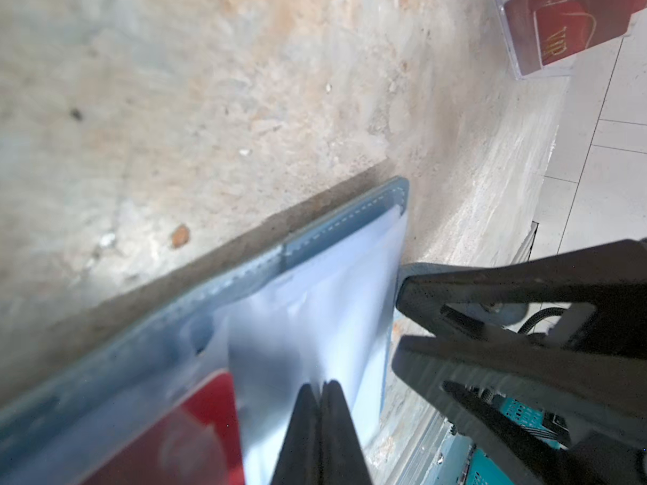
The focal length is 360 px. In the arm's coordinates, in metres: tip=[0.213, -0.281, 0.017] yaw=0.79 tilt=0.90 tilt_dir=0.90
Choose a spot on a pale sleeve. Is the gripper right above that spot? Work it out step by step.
Pale sleeve: pixel (324, 299)
Where the gripper would land: (281, 378)
Gap right in the image: about 0.011 m
Gap up in the image: about 0.021 m
Image right, in the arm's axes = (cos(yaw), sin(yaw)) = (cos(0.79), sin(0.79)) = (0.704, 0.710)
Image up, in the arm's axes = (-sin(yaw), cos(yaw)) = (-0.710, 0.704)
Move = gap right * image right + gap up * image up = 0.011 * (0.704, 0.710) + 0.021 * (-0.710, 0.704) = (-0.007, 0.023) m
Target = tip + move = (0.213, -0.281) + (-0.007, 0.023) = (0.206, -0.258) m
Distance to move = sqrt((-0.007)^2 + 0.023^2) = 0.024 m
Lined up (within 0.02 m)? 0.024 >= 0.02, so no
